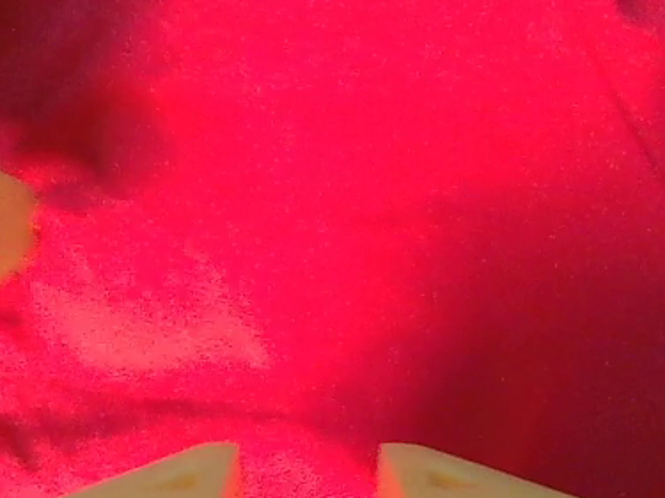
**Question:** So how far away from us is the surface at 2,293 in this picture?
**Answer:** The surface at 2,293 sits about 6.3 inches away.

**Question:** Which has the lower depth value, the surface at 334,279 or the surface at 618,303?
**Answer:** The surface at 618,303 is closer.

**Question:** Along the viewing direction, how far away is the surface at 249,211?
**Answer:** It's 5.7 inches away.

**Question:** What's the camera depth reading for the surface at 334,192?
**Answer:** Depth: 5.4 inches.

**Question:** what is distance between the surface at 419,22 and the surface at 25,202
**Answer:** Somewhere around 3.2 inches.

